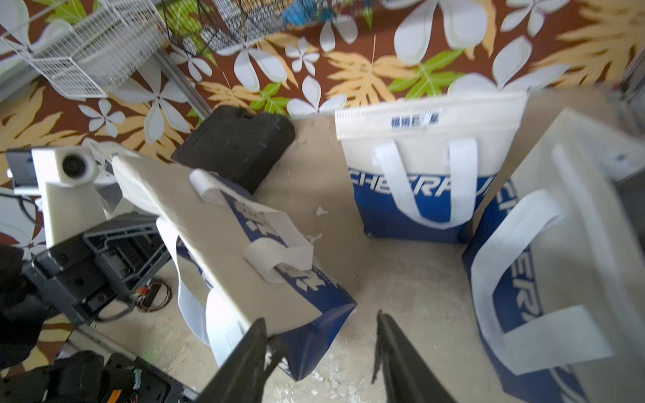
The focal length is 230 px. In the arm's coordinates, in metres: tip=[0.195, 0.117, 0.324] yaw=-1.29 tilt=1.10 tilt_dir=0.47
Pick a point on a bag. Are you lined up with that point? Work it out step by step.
Bag: pixel (426, 150)
Going straight down, the gripper lands at: (393, 357)
Offset right in the picture: about 0.089 m
Offset up in the picture: about 0.188 m
Picture right, in the arm's axes = (cos(yaw), sin(yaw)) = (cos(-1.29), sin(-1.29)) = (0.277, -0.961)
Picture up, in the arm's axes = (-sin(yaw), cos(yaw)) = (0.961, 0.277)
Move = offset right * picture right + offset up * picture up = 0.089 * (0.277, -0.961) + 0.188 * (0.961, 0.277) = (0.205, -0.033) m
New position = tip + move = (0.195, 0.117) + (0.205, -0.033) = (0.400, 0.084) m
Length of the move = sqrt(0.205^2 + (-0.033)^2) = 0.208 m
Lined up (within 0.02 m)? 0.208 >= 0.02, so no
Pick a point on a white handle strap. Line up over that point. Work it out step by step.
White handle strap: pixel (462, 148)
Going straight down, the gripper lands at: (393, 357)
Offset right in the picture: about 0.119 m
Offset up in the picture: about 0.168 m
Picture right, in the arm's axes = (cos(yaw), sin(yaw)) = (cos(-1.29), sin(-1.29)) = (0.277, -0.961)
Picture up, in the arm's axes = (-sin(yaw), cos(yaw)) = (0.961, 0.277)
Move = offset right * picture right + offset up * picture up = 0.119 * (0.277, -0.961) + 0.168 * (0.961, 0.277) = (0.194, -0.068) m
New position = tip + move = (0.195, 0.117) + (0.194, -0.068) = (0.389, 0.049) m
Length of the move = sqrt(0.194^2 + (-0.068)^2) = 0.206 m
Lined up before the move (within 0.02 m)? 0.206 >= 0.02, so no
